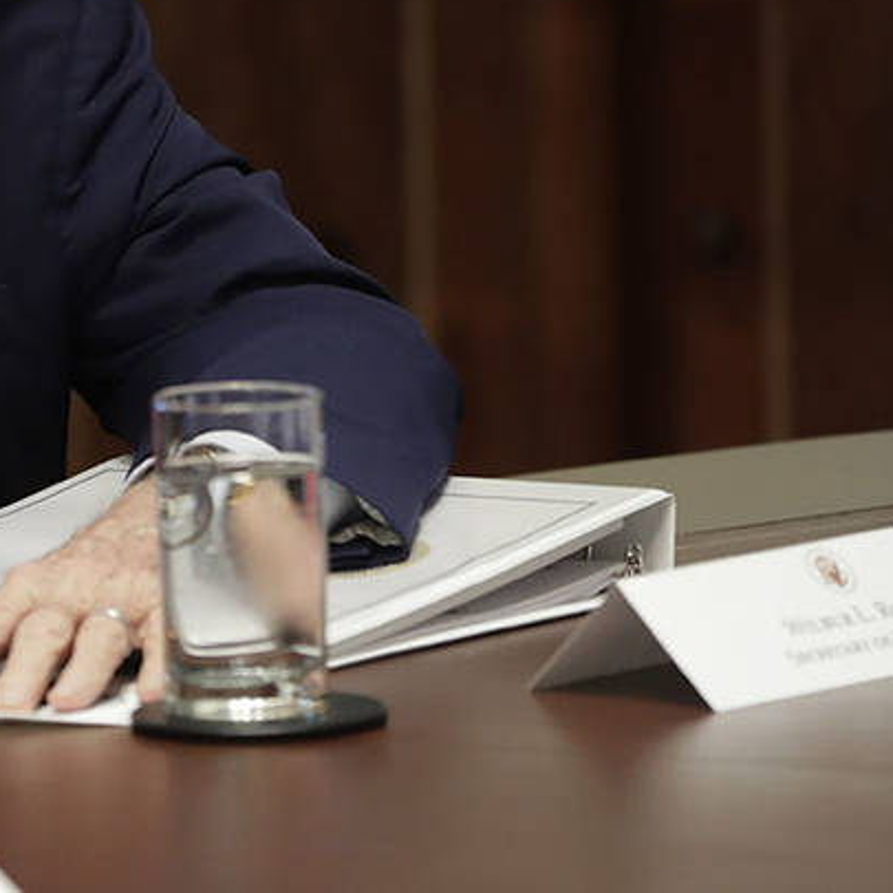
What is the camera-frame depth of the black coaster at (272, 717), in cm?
458.5
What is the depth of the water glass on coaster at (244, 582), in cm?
458.8
